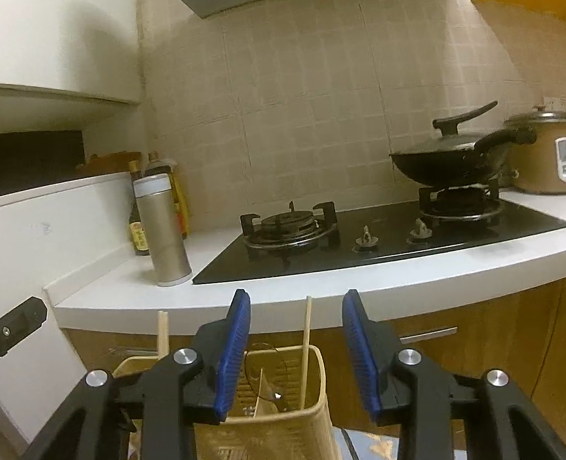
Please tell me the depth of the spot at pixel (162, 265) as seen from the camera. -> 0.532m
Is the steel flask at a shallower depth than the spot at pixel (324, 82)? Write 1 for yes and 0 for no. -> 1
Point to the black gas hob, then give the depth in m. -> (373, 237), 0.523m
